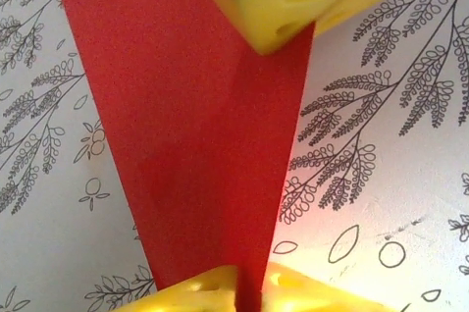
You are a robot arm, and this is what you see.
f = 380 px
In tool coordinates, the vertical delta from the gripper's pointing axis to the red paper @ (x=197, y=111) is 3 cm up.
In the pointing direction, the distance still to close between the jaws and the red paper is 3 cm.
